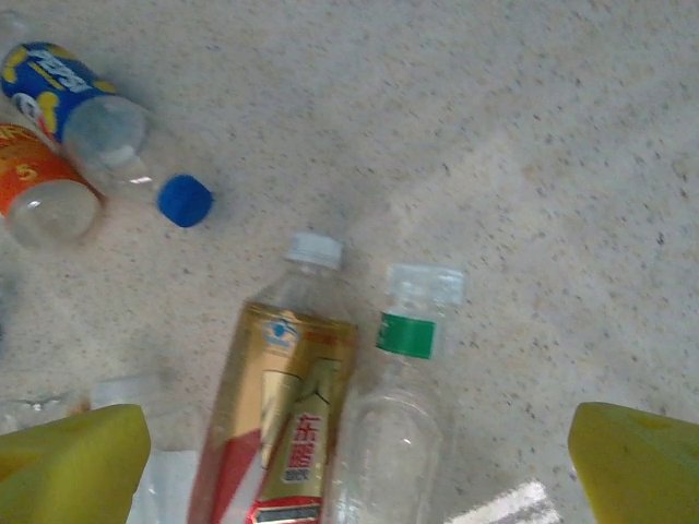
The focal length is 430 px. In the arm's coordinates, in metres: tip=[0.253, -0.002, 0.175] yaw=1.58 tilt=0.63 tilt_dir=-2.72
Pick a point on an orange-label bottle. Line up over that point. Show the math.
Orange-label bottle: at (30, 164)
Going straight down, the gripper lands at: (435, 355)
Error right in the image ≈ -0.263 m
Error up in the image ≈ 0.127 m
Image right, in the arm's axes = (cos(yaw), sin(yaw)) = (cos(1.58), sin(1.58)) = (-0.009, 1.000)
Image up, in the arm's axes = (-sin(yaw), cos(yaw)) = (-1.000, -0.009)
Move = error right * image right + error up * image up = -0.263 * (-0.009, 1.000) + 0.127 * (-1.000, -0.009) = (-0.125, -0.264) m
New position = tip + move = (0.253, -0.002) + (-0.125, -0.264) = (0.128, -0.266) m
Length of the move = sqrt((-0.125)^2 + (-0.264)^2) = 0.292 m
Lined up before moving (within 0.02 m)? 0.292 >= 0.02, so no
